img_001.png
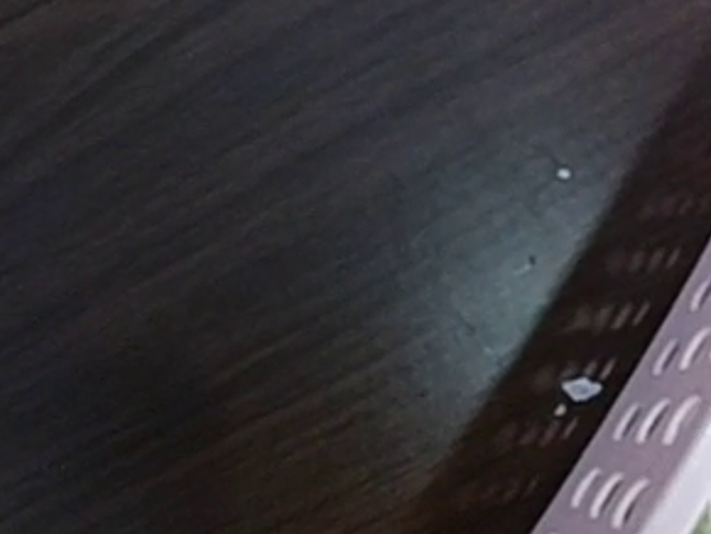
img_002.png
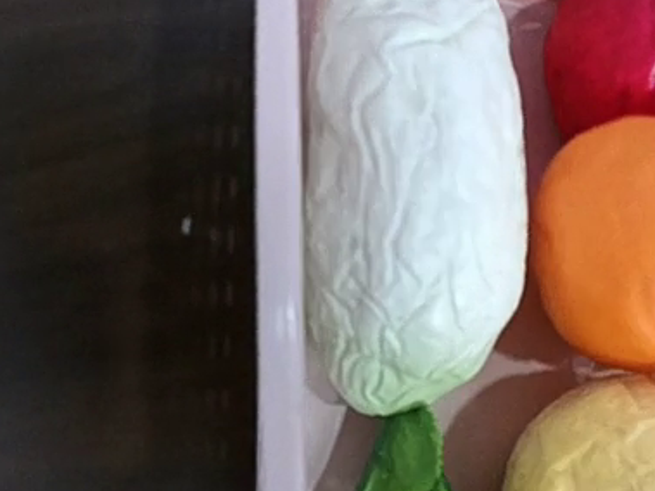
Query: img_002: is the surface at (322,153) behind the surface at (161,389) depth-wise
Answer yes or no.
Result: no
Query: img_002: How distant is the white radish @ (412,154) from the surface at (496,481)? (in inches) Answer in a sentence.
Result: Measured in 3D, the distance from the surface at (496,481) to the white radish @ (412,154) is 3.7 inches.
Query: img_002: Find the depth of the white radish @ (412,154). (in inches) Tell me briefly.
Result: The depth of the white radish @ (412,154) is 4.1 inches.
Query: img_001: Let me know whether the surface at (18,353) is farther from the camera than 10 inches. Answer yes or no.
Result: no
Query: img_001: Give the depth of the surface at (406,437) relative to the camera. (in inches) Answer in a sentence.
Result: The camera sees the surface at (406,437) at a depth of 6.7 inches.
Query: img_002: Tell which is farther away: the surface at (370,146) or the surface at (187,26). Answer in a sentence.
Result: Between the surface at (370,146) and the surface at (187,26), the object deeper in the scene is the surface at (187,26).
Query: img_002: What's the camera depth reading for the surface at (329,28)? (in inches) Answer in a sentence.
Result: The camera is separated from the surface at (329,28) by 4.5 inches.
